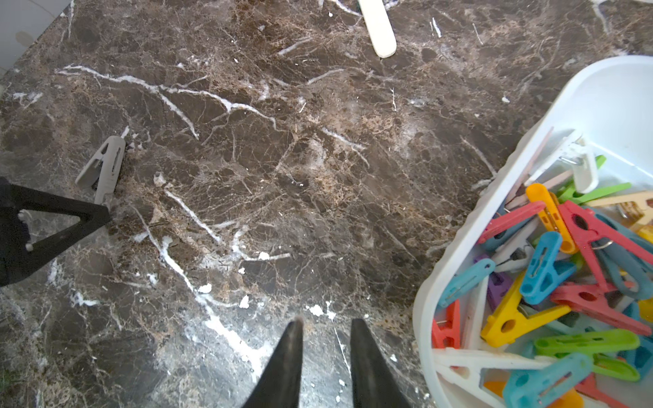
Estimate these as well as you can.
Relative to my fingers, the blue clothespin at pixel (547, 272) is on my right.
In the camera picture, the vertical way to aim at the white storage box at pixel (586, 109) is up.
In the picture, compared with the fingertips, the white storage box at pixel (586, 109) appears higher.
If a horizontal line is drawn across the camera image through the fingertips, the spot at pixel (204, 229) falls above it.
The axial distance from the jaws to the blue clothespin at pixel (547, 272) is 56 mm.
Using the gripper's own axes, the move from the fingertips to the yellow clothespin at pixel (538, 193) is 159 mm to the right, 17 mm up and 95 mm forward.
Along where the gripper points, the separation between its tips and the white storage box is 129 mm.
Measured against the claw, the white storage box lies right.
